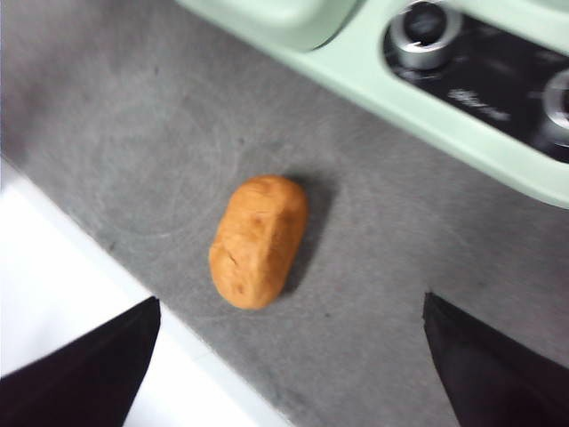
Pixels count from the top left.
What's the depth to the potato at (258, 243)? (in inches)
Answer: 9.8 in
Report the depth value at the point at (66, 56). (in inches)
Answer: 15.2 in
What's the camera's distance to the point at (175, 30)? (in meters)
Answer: 0.353 m
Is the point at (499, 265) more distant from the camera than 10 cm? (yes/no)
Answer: Yes
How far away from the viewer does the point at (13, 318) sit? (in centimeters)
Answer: 36.0 cm
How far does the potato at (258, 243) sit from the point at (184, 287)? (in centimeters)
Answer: 9.9 cm
